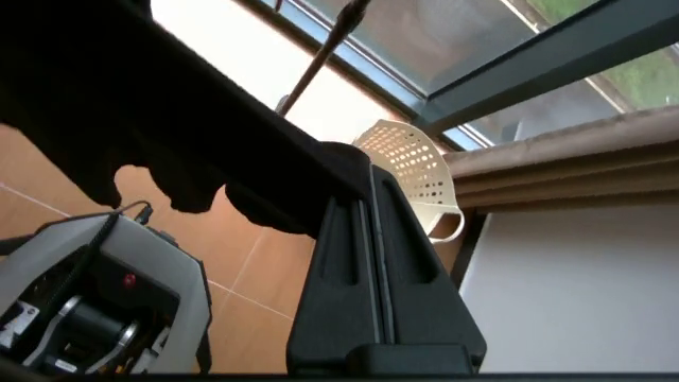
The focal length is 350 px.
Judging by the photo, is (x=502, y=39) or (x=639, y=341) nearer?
(x=639, y=341)

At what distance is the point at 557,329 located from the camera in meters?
1.044

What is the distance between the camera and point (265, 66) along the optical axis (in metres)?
1.275

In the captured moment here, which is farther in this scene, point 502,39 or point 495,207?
point 495,207

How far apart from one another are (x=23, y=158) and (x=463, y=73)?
1439mm

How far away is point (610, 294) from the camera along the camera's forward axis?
0.973 metres

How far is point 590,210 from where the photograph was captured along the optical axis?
3.736ft

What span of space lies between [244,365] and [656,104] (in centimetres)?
149.1

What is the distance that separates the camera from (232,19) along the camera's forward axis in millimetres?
1243

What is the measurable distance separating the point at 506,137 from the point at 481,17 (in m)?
0.561

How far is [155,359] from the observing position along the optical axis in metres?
0.912

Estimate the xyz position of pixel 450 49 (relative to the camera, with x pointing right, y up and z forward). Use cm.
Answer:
(38.7, 48.2, 117.8)

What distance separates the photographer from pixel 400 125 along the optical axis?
1103 mm

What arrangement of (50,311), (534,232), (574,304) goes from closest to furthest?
(50,311) < (574,304) < (534,232)

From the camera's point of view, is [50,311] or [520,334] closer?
[50,311]

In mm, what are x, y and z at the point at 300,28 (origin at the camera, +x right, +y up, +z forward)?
(-138, 601, 1276)

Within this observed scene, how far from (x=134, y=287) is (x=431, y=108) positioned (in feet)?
3.846

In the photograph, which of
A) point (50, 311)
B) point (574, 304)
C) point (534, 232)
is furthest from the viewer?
point (534, 232)

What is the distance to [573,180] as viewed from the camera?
1.010m

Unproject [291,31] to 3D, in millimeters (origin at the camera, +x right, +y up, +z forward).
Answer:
(-178, 606, 1313)

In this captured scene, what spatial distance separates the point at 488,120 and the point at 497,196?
337 mm

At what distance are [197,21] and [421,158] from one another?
0.926 metres

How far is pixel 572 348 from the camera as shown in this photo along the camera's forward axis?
0.983 m
